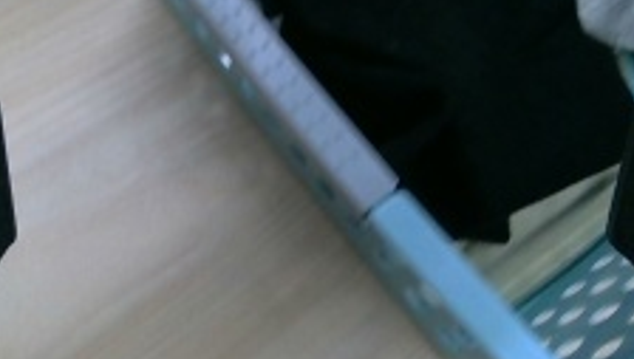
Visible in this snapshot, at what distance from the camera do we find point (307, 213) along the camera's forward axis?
0.231m

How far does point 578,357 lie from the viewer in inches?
6.63

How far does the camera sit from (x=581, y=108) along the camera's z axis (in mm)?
215

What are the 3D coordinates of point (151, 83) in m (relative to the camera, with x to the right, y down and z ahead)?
(-0.065, -0.038, 0.236)

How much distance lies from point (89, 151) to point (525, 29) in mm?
164

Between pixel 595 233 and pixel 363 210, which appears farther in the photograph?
pixel 595 233

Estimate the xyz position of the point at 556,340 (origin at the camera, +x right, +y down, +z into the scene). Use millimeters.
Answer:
(69, 46, 189)

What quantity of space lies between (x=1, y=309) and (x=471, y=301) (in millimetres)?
155

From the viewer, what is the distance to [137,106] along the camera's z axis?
0.762 feet

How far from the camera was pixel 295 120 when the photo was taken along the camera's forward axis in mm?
151

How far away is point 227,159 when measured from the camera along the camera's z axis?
232 mm

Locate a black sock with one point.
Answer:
(440,66)

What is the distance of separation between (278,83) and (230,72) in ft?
0.241

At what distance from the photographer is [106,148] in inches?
8.88

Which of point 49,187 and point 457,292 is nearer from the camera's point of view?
point 457,292

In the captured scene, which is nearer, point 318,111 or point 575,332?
point 318,111

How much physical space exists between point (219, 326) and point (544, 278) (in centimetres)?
11.4

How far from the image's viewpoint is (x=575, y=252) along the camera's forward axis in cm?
22.7
